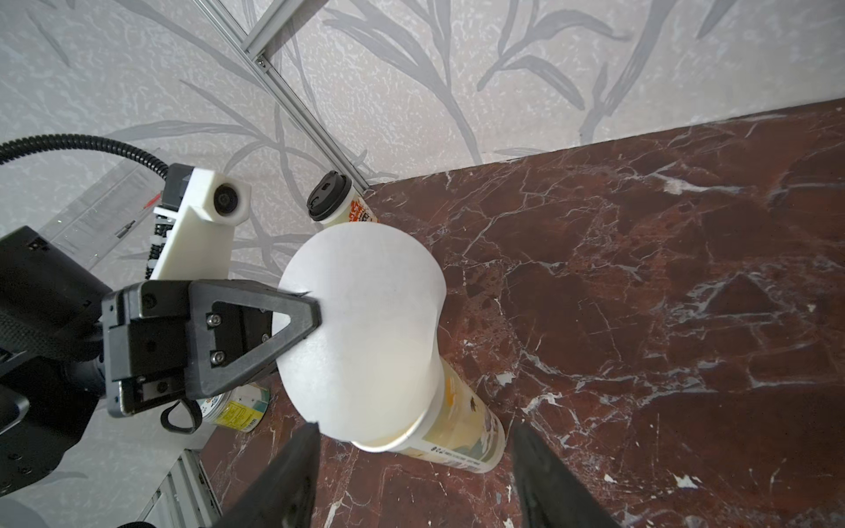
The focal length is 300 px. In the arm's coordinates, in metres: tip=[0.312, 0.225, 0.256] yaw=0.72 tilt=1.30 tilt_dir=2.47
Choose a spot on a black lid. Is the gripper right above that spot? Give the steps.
Black lid: at (327, 196)
Going straight down, the gripper lands at: (582, 524)
Offset right in the picture ≈ -0.199 m
Offset up in the picture ≈ 0.365 m
Picture right, in the arm's axes = (cos(yaw), sin(yaw)) = (cos(0.72), sin(0.72)) = (0.752, 0.659)
Picture up, in the arm's axes = (-sin(yaw), cos(yaw)) = (-0.659, 0.752)
Move = offset right × picture right + offset up × picture up = -0.199 × (0.752, 0.659) + 0.365 × (-0.659, 0.752) = (-0.390, 0.143) m
Goal = tip + move = (0.312, 0.225) + (-0.390, 0.143) = (-0.078, 0.368) m
Length of the move = √((-0.390)² + 0.143²) = 0.415 m
Lined up (within 0.02 m)? 0.415 ≥ 0.02, so no
